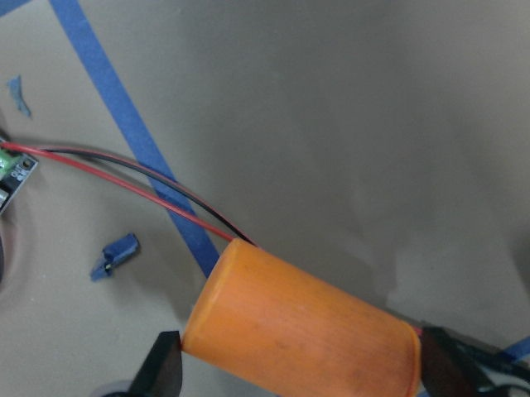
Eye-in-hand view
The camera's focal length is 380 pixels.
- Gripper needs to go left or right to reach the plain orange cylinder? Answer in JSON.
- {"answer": "left"}
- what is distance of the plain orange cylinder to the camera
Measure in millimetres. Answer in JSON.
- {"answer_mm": 119}
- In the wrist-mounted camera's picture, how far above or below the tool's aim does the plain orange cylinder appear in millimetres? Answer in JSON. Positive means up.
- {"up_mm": 24}
